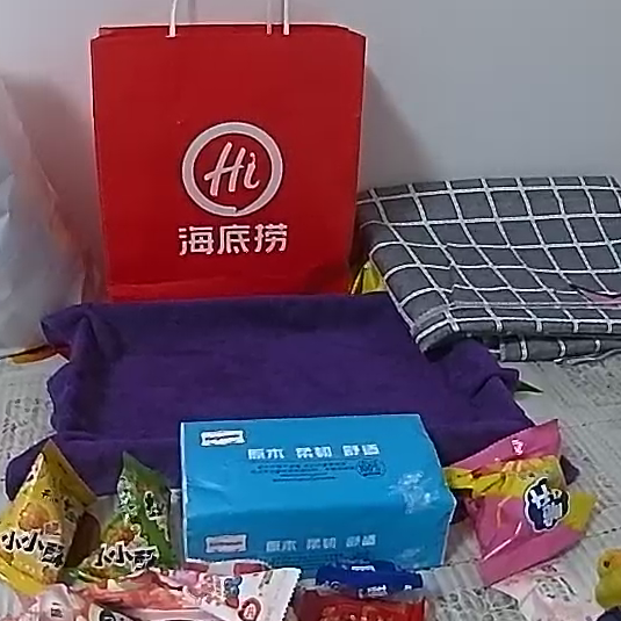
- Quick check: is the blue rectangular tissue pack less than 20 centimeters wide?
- Yes
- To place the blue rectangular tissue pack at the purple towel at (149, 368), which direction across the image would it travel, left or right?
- Left
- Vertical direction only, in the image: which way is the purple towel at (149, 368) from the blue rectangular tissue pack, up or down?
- Up
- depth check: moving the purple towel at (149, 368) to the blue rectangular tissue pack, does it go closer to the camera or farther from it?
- Closer
